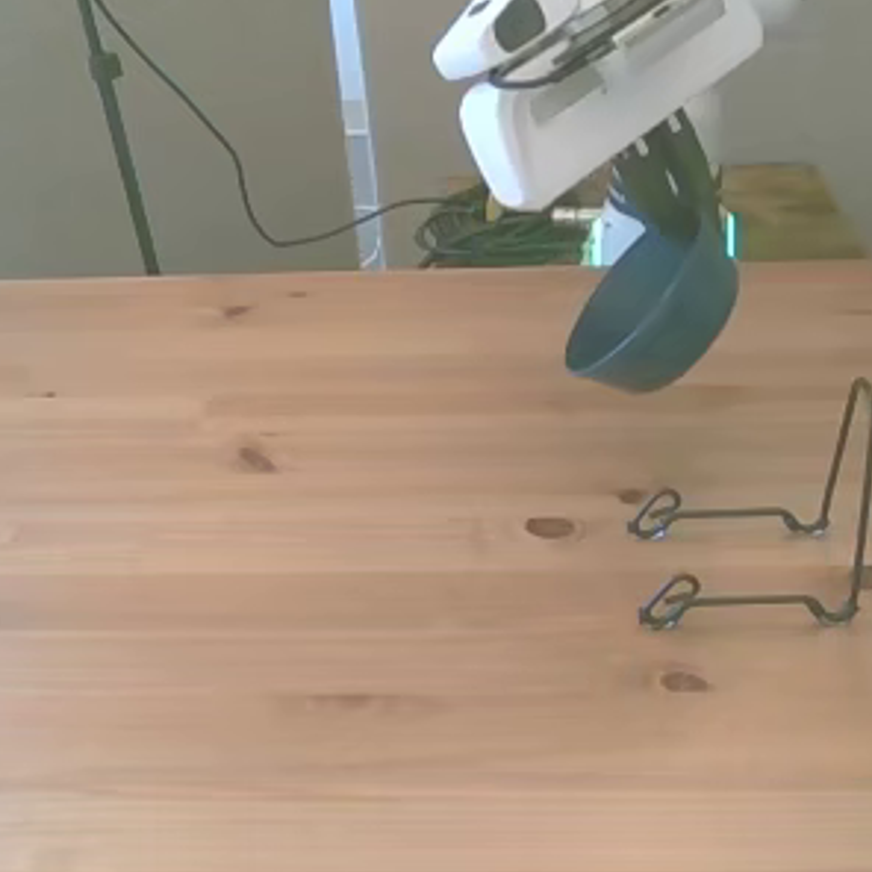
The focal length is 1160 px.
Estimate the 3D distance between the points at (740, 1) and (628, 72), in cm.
9.1
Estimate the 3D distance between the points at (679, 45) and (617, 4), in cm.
5.5
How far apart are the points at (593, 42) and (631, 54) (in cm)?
3.4
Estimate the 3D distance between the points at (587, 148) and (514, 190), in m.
0.05
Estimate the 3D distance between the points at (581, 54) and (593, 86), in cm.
1.9
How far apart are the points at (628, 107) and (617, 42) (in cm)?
3.7
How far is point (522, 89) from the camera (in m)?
0.64
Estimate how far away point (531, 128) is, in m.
0.64
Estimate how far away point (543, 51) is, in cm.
63.2
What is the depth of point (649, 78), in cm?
67.4
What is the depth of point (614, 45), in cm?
66.5
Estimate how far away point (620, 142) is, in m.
0.67
